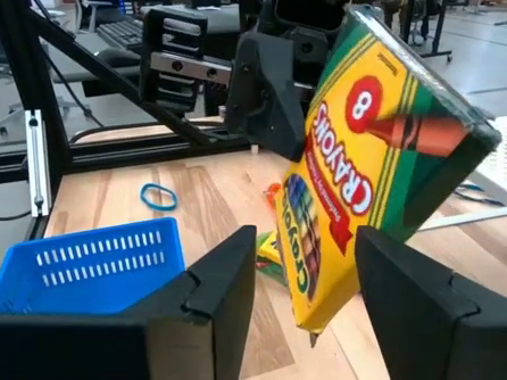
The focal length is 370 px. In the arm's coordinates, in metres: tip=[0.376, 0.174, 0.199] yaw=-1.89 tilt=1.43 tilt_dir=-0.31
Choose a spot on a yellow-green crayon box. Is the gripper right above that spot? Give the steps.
Yellow-green crayon box: at (401, 139)
Going straight down, the gripper lands at: (306, 326)
Offset right in the image: about 0.024 m
Offset up in the image: about 0.004 m
Image right, in the arm's axes = (cos(yaw), sin(yaw)) = (cos(-1.89), sin(-1.89)) = (-0.314, -0.949)
Image up, in the arm's axes = (-sin(yaw), cos(yaw)) = (0.949, -0.314)
Move = offset right * image right + offset up * image up = 0.024 * (-0.314, -0.949) + 0.004 * (0.949, -0.314) = (-0.004, -0.024) m
Goal = tip + move = (0.376, 0.174) + (-0.004, -0.024) = (0.372, 0.150) m
Distance to move = sqrt((-0.004)^2 + (-0.024)^2) = 0.024 m
Lined up (within 0.02 m)? 0.024 >= 0.02, so no
